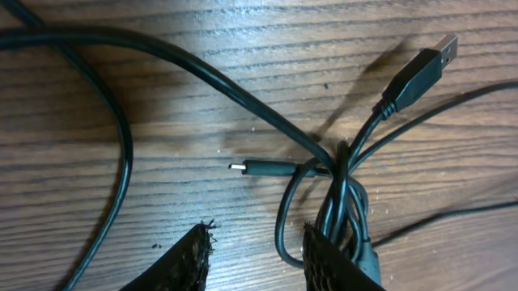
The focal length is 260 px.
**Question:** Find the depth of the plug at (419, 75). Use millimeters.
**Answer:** around 122 millimeters

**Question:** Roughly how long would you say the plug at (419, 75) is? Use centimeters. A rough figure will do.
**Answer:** around 5 centimeters

